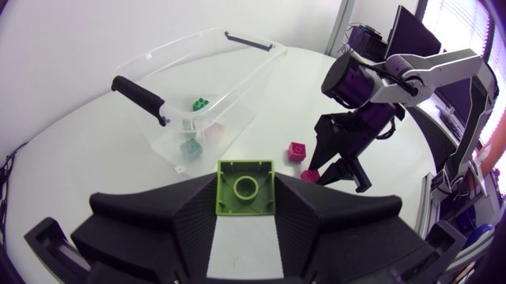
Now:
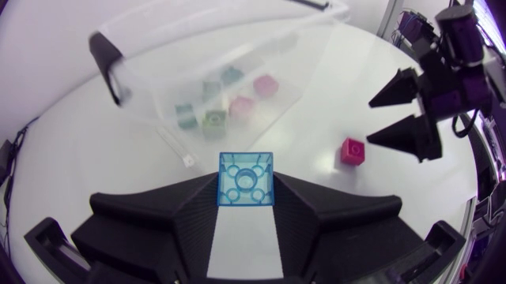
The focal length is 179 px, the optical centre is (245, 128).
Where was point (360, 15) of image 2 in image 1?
[311, 36]
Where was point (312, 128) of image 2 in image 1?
[265, 138]
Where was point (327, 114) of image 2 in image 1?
[276, 127]
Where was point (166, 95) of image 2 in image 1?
[195, 120]
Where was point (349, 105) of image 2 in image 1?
[293, 119]
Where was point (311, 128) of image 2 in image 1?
[264, 139]
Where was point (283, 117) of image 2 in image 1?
[243, 133]
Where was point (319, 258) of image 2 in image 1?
on the gripper
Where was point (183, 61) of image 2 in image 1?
[168, 95]
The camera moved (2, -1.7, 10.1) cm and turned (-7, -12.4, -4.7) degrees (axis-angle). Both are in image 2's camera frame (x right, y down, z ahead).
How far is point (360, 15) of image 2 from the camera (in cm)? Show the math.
In image 1: (311, 36)
Lens distortion: too large to triangulate
Depth ≈ 75.1 cm
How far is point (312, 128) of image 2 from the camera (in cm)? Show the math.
In image 1: (265, 138)
Lens distortion: small
Without the rotation = (265, 138) rotated by (7, 12.4, 4.7) degrees = (306, 119)
Shift in y = 119 − 128 = -9 px, too small to triangulate
Depth ≈ 26.9 cm
